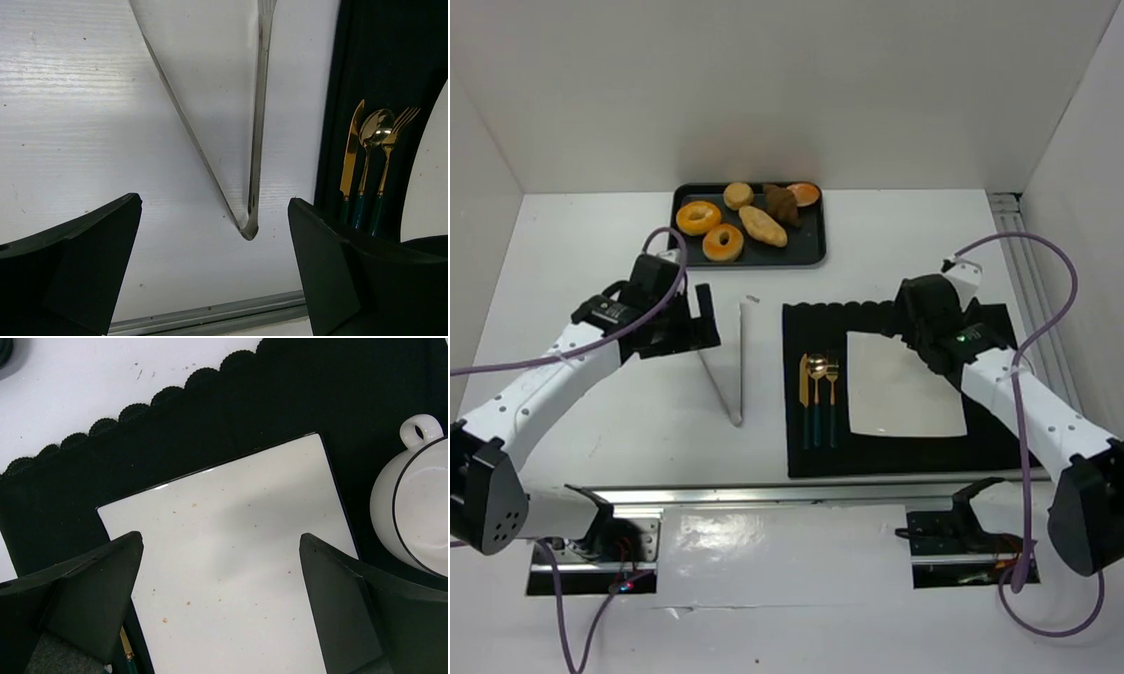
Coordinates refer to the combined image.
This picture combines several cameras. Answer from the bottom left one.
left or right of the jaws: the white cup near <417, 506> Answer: Right
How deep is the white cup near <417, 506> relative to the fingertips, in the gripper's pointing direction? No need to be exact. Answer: 0.07 metres
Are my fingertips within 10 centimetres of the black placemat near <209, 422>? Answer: No
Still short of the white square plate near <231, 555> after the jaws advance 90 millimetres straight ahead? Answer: No
